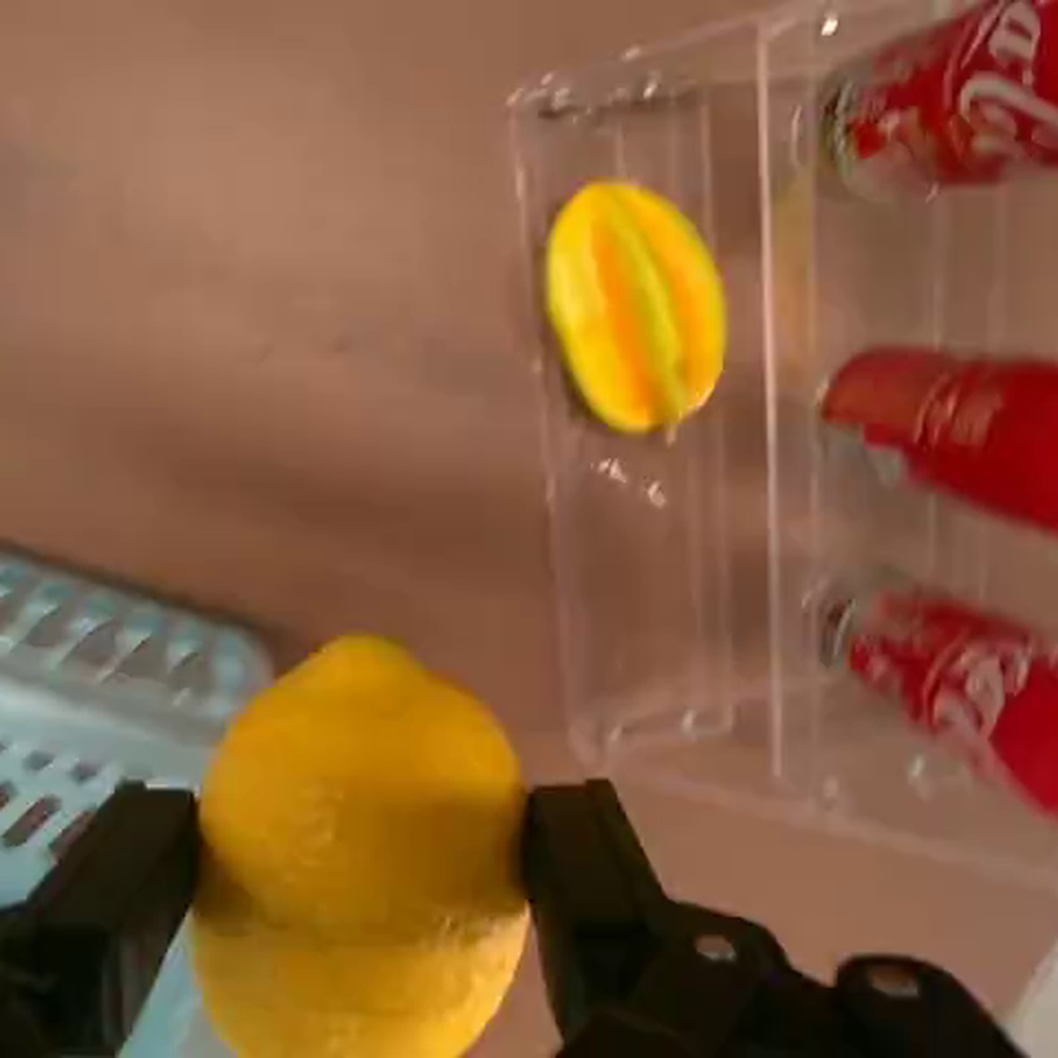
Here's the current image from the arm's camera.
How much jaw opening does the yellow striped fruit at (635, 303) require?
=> 2.8in
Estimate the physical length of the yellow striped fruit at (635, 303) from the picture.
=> 4.0in
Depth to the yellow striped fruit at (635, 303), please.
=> 13.2in
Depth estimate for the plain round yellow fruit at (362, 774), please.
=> 5.0in
